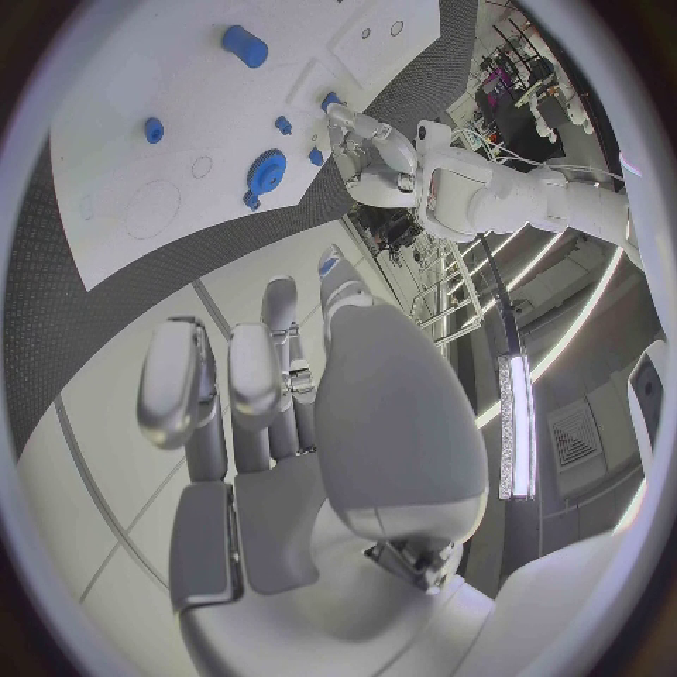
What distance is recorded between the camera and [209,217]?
0.711ft

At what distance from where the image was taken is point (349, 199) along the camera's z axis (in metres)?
0.62

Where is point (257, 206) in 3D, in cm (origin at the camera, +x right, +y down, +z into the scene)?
(-11.5, -16.1, 25.2)

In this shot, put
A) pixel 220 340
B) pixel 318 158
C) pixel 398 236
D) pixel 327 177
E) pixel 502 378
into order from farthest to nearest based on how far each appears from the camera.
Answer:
pixel 398 236 → pixel 220 340 → pixel 502 378 → pixel 327 177 → pixel 318 158

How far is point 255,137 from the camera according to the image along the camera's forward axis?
0.17 metres

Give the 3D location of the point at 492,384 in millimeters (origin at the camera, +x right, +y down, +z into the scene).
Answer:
(2195, 501, 2062)

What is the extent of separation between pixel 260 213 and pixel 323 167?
15.0 centimetres

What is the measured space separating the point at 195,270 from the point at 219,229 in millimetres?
83

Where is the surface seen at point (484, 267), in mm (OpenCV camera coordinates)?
(3207, -1217, 3202)

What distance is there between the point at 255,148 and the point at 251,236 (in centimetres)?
20.3

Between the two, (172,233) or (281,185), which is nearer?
(172,233)

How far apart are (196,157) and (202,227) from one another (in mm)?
107

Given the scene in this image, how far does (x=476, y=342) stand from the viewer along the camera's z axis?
2.71 m

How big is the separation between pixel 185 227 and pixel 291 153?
6.90 inches

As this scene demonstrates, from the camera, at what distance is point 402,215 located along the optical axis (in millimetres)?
1698

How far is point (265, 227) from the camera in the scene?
38.3 centimetres

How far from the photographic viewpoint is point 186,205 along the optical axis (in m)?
0.17

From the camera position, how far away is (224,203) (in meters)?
0.22

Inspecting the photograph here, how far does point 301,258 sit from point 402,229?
1210mm

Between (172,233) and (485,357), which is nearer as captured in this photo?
(172,233)

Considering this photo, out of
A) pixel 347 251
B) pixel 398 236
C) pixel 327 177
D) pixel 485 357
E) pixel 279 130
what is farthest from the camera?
pixel 485 357

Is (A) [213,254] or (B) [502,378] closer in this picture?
(A) [213,254]

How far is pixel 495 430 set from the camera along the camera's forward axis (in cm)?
166.3
